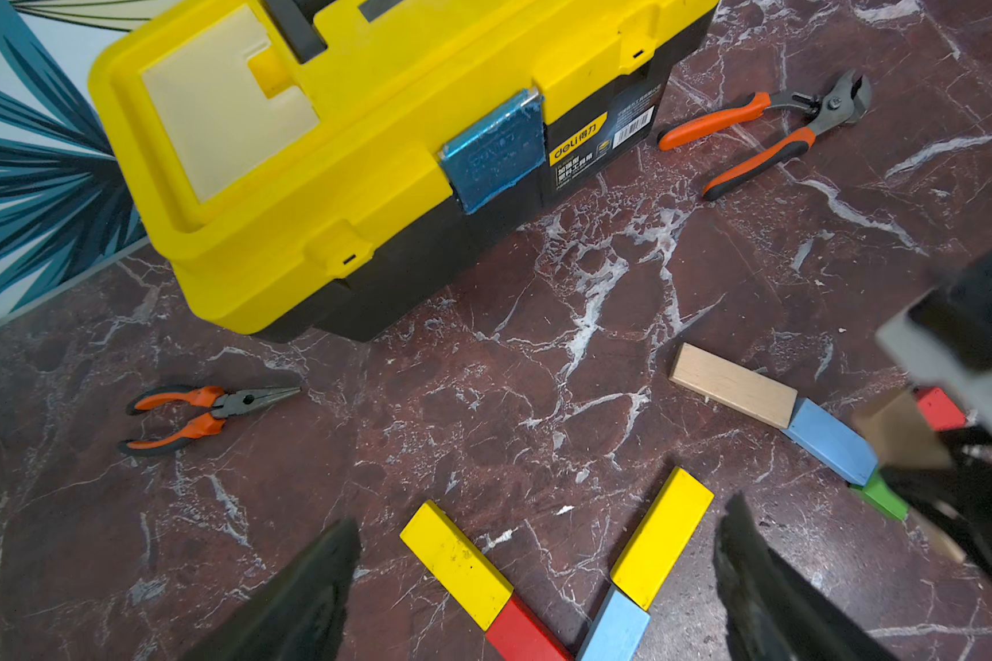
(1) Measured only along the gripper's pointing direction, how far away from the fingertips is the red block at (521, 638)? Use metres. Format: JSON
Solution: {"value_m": 0.084}
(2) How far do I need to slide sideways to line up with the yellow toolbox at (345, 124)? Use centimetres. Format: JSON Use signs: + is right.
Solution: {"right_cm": -9.1}
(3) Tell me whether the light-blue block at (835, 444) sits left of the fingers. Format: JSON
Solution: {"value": false}
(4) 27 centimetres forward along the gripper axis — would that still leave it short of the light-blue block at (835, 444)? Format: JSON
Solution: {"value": false}
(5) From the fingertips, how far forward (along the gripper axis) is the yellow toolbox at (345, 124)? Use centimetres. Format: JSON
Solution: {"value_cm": 14.4}
